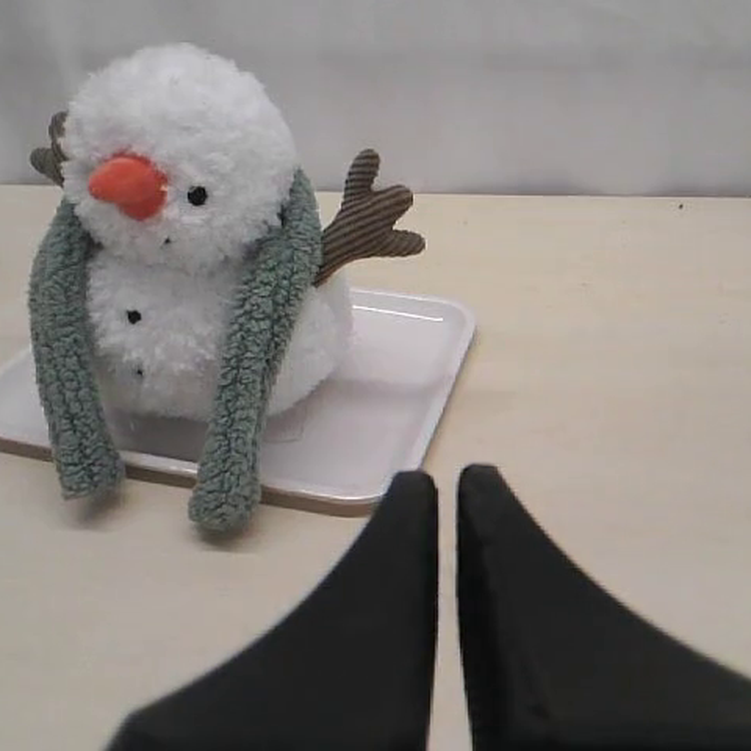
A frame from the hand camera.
the plush snowman at (190, 298) camera depth: 14.3 inches.
the white plush at (176, 105) grip opening: 3.4 inches.
estimated 3D distance, the plush snowman at (190, 298) to the white plush at (176, 105): 3.4 inches.
the white plush at (176, 105) longest visible dimension: 6.3 inches.
